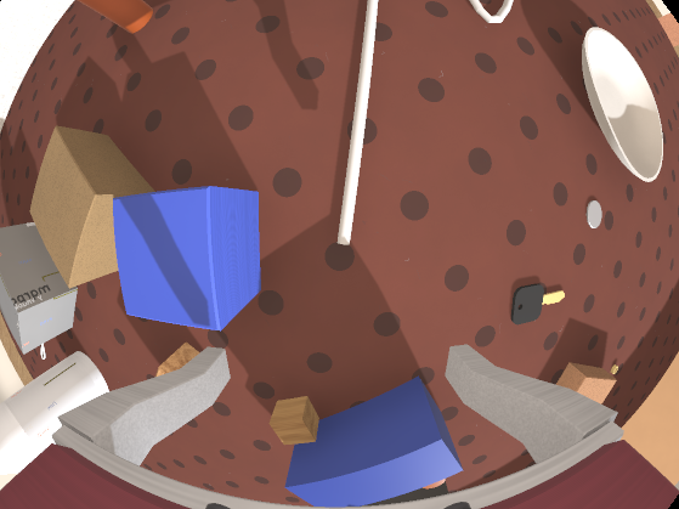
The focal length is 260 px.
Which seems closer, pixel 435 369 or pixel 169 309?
pixel 169 309

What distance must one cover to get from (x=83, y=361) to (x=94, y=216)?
207mm

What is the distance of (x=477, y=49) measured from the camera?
0.115 m

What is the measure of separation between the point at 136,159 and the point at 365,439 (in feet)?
0.776

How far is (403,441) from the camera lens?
112 millimetres

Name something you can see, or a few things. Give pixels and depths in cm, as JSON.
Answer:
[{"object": "coin", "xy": [594, 214], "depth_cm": 12.9}, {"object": "cube", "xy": [295, 420], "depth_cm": 13.9}, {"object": "key", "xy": [531, 303], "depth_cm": 14.2}, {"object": "block", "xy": [375, 451], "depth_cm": 11.5}, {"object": "box", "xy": [81, 202], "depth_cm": 8.7}]

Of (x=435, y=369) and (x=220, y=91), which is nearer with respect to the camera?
(x=220, y=91)

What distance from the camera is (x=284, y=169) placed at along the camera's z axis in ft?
0.444

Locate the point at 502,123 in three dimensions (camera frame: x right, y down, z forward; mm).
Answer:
(100, -81, 125)

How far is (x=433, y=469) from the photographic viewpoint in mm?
106

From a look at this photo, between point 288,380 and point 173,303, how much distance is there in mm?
101

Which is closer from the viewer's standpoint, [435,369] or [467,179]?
[467,179]

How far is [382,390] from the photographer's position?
0.160 m

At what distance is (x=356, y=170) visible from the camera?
0.422ft

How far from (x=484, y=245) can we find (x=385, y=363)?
95 millimetres

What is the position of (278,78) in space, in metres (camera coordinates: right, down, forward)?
(-0.034, -0.102, 0.125)

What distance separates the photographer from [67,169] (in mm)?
84

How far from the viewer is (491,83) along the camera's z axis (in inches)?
4.72
